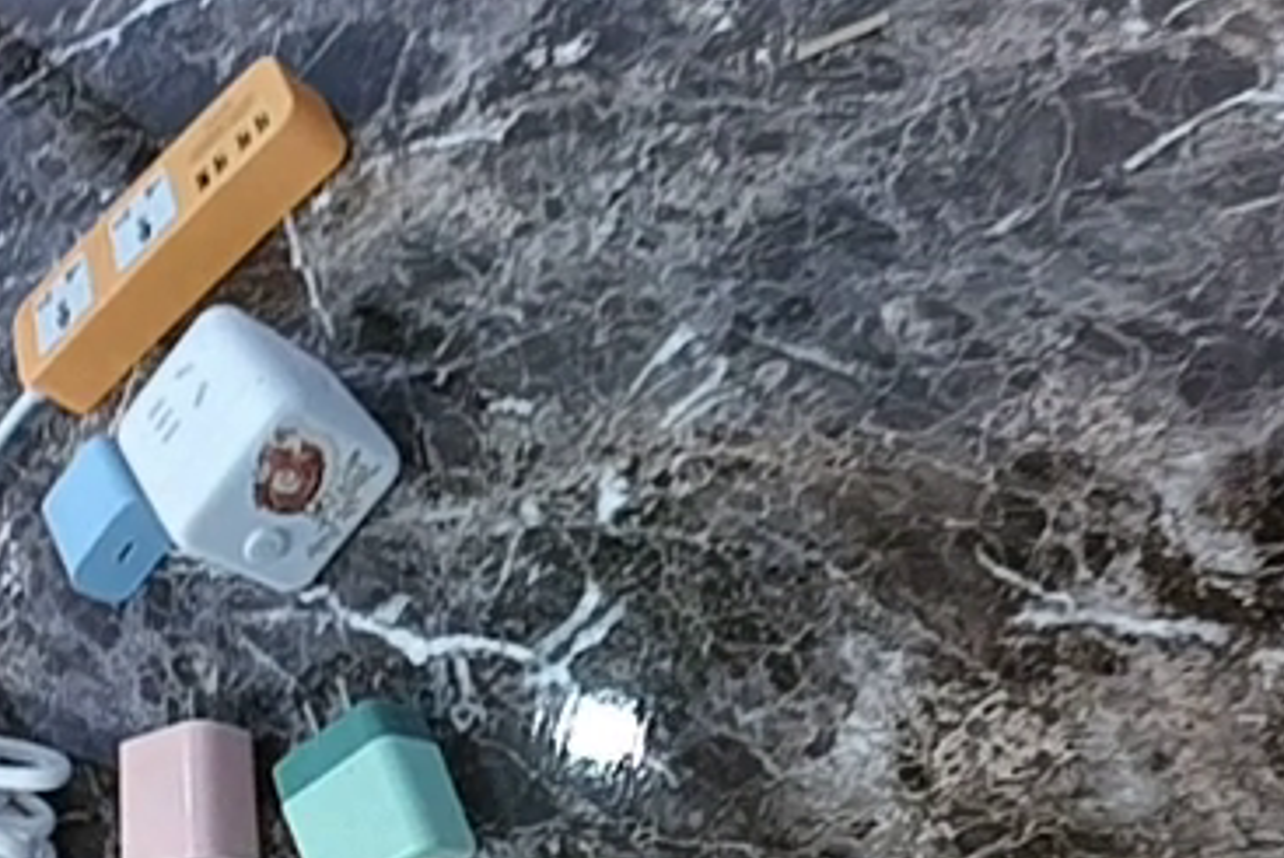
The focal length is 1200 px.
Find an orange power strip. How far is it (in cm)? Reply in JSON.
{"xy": [264, 141], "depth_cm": 41.3}
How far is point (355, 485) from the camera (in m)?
0.346
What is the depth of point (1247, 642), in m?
0.223
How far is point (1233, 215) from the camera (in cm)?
25.9
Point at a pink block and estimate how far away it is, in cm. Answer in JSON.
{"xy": [187, 772], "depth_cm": 32.2}
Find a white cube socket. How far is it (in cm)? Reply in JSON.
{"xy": [257, 457], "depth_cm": 31.7}
